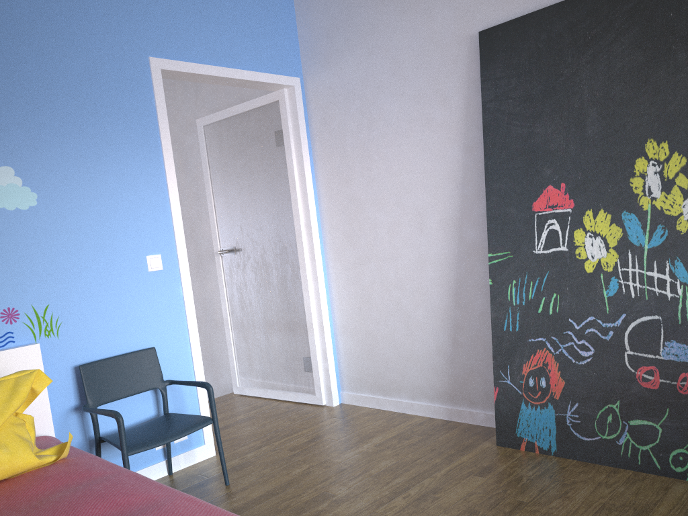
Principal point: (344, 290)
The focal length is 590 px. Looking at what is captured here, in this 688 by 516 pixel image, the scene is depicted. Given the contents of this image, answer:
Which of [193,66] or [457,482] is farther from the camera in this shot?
[193,66]

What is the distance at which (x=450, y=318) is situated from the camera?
3286 millimetres

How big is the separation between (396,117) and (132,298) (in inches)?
67.9

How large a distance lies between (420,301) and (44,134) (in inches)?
81.6

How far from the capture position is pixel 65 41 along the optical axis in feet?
8.99

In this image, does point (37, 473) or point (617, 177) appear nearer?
point (37, 473)

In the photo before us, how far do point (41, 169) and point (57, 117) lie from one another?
10.2 inches

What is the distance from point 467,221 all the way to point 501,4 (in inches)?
41.0

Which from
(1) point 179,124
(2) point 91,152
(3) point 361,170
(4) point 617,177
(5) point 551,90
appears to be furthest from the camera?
(1) point 179,124

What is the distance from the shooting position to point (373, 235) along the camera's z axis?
11.7 ft

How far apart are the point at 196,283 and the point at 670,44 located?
3807 mm

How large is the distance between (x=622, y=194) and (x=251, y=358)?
2796 mm

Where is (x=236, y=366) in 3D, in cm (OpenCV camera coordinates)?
(-81, 57, 450)

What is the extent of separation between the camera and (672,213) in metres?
2.33

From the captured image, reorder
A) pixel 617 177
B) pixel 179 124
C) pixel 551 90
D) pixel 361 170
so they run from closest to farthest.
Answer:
1. pixel 617 177
2. pixel 551 90
3. pixel 361 170
4. pixel 179 124

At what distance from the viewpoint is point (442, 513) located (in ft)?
7.59

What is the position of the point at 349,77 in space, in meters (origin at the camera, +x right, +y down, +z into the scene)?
(0.03, -1.26, 3.53)

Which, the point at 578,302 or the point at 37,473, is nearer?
the point at 37,473

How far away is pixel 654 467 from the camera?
7.96 feet

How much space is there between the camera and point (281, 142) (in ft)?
12.6

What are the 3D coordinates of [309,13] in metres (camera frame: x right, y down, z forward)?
(-0.21, -1.71, 3.67)

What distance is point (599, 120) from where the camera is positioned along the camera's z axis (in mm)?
2506

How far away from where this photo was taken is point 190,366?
318 centimetres
